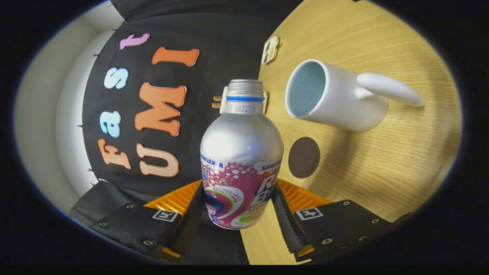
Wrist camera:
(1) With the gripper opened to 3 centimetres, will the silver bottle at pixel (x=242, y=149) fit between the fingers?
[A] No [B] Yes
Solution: A
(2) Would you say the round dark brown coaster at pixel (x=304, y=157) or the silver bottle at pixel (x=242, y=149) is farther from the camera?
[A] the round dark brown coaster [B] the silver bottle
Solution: A
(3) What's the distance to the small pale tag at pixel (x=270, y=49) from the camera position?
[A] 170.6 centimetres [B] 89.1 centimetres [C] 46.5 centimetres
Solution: C
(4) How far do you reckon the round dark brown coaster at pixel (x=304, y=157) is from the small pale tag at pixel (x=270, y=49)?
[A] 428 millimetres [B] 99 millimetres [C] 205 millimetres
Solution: A
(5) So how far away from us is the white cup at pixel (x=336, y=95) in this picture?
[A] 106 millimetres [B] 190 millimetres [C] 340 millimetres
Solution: A
